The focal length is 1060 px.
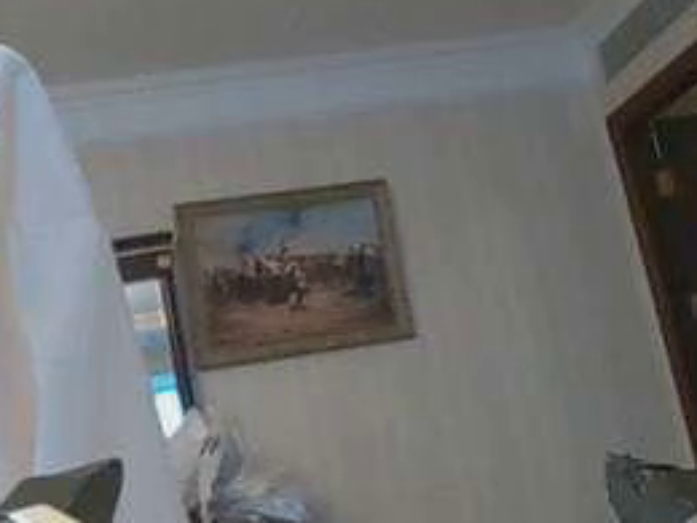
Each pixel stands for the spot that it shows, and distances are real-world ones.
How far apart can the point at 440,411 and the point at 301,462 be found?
54.1 centimetres

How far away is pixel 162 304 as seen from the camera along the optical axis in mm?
3715

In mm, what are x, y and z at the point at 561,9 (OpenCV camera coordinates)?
(818, -971, 4080)

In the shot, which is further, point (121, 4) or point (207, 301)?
point (207, 301)

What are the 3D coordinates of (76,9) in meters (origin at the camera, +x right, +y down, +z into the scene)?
(-0.855, -0.791, 3.273)

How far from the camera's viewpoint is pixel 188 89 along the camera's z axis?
3.952m

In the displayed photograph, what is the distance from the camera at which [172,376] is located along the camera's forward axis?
3.663 meters

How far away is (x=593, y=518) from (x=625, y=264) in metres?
0.969

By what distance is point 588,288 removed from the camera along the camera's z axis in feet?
13.329

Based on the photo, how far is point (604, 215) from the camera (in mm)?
4145

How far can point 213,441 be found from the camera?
10.676 ft

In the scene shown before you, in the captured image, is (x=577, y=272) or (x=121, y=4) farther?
(x=577, y=272)

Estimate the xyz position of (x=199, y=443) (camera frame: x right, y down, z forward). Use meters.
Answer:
(-0.459, 0.561, 3.257)

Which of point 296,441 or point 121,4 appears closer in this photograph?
point 121,4

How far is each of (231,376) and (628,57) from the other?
188.4 centimetres

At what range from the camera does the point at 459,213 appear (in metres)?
4.043

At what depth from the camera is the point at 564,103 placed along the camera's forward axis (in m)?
4.229

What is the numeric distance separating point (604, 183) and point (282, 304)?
136.6cm

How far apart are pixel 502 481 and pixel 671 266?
40.59 inches

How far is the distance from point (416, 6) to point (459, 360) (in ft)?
4.241

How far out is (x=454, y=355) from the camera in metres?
3.912
